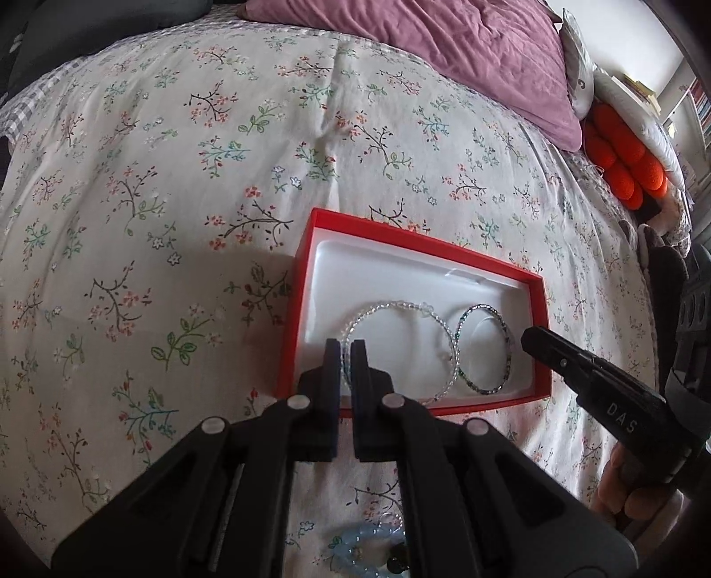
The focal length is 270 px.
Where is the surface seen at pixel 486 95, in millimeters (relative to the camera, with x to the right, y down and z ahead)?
(282, -365, 396)

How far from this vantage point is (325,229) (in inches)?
5.53

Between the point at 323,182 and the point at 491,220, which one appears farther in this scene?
the point at 491,220

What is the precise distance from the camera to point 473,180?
254mm

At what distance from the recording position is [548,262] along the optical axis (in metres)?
0.255

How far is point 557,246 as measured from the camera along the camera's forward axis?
273mm

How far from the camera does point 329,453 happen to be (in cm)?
6.4

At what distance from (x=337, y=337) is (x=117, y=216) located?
0.181m

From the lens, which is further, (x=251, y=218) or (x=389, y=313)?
(x=251, y=218)

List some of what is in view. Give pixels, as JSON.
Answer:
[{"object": "green bead bracelet", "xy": [507, 338]}, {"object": "clear bead bracelet", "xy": [401, 305]}, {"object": "red box", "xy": [311, 249]}]

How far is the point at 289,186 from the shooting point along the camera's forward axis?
19.1cm

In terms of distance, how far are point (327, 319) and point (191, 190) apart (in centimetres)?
13.8

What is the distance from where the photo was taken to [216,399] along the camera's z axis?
12.7 centimetres

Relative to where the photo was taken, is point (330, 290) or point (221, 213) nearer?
point (330, 290)

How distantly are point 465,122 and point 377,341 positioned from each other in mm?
288

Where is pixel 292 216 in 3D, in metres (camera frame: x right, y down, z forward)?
(-0.035, -0.044, 0.183)

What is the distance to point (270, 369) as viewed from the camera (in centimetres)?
14.3
